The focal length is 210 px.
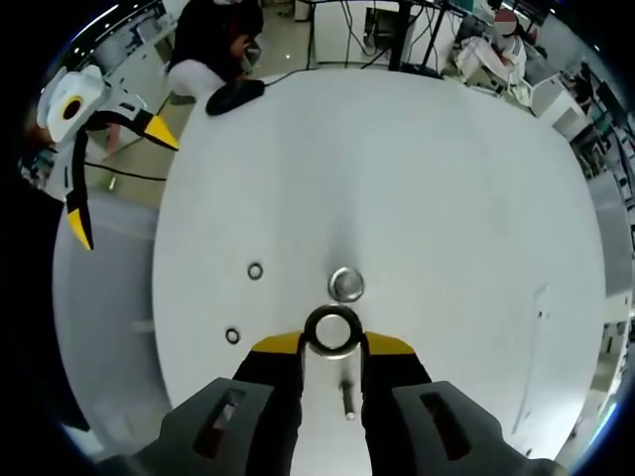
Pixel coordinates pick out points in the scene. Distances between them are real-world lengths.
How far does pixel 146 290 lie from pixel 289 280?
22.8 cm

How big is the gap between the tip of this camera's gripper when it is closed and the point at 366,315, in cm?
8.7

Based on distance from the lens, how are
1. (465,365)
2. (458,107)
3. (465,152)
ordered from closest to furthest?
(465,365)
(465,152)
(458,107)

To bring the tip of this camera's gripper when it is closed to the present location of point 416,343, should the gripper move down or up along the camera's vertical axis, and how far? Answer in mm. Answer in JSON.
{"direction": "down", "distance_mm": 46}

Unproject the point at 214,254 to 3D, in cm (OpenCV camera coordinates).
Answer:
(-12.8, 1.3, 22.3)

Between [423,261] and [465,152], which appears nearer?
[423,261]

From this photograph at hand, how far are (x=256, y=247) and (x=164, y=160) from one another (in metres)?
1.601

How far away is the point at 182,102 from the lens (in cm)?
77.1

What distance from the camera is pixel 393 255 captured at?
0.216 m

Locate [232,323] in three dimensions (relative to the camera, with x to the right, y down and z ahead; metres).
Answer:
(-0.101, 0.089, 0.204)

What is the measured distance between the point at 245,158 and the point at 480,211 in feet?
1.058

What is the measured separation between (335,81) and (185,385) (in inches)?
20.32

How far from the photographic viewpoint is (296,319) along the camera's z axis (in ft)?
0.670

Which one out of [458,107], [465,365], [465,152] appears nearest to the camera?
[465,365]

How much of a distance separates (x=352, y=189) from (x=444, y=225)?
0.118 meters

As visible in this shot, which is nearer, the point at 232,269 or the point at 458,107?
the point at 232,269

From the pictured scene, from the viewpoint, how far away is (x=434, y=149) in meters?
0.247

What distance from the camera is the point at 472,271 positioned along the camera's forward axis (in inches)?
8.19

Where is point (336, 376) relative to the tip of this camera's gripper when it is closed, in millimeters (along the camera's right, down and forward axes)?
(8, 77, 63)

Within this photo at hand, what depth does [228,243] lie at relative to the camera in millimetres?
225

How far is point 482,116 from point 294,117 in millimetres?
358

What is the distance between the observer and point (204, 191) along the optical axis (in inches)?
9.55

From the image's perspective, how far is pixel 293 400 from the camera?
0.060 metres

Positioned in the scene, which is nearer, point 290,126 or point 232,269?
point 232,269

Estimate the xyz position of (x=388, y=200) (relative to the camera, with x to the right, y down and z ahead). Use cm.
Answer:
(7.2, -4.8, 23.1)

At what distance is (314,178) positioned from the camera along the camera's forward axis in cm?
23.9

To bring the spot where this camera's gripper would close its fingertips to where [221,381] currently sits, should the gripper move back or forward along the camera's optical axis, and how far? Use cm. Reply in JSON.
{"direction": "back", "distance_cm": 7.0}
